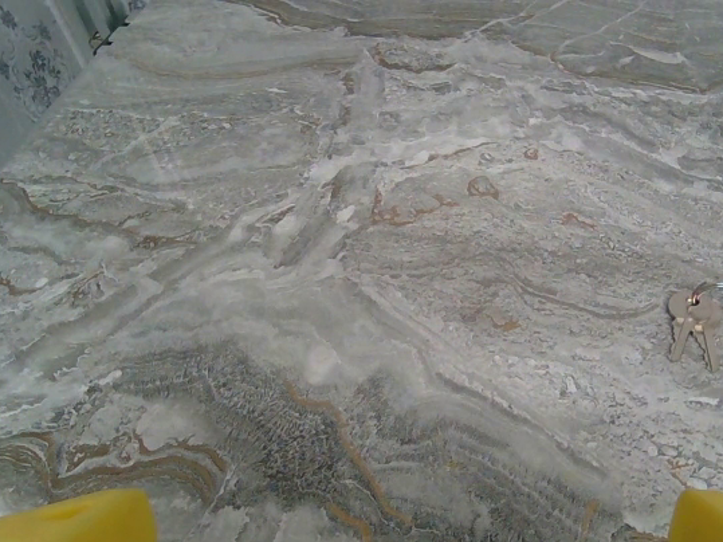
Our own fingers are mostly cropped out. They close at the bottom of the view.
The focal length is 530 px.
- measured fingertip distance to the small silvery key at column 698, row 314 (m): 0.145
